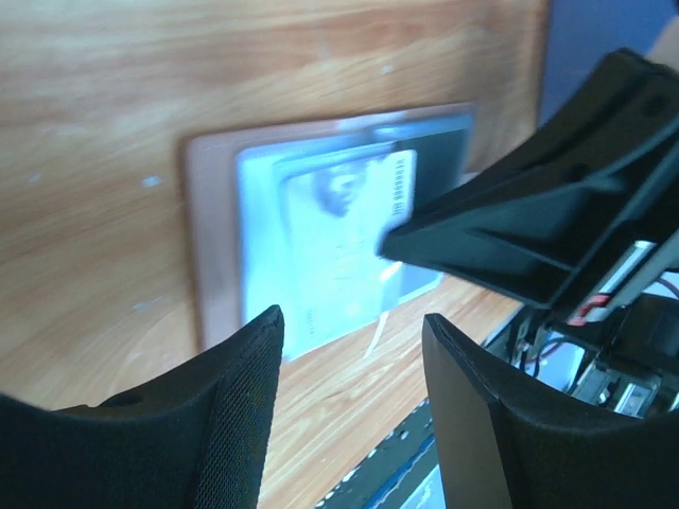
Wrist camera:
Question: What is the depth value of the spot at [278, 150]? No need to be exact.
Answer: roughly 16 cm

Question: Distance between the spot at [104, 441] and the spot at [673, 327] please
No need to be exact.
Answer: roughly 50 cm

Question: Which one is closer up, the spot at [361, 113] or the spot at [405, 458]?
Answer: the spot at [361, 113]

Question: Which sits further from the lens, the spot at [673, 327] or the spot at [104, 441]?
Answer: the spot at [673, 327]

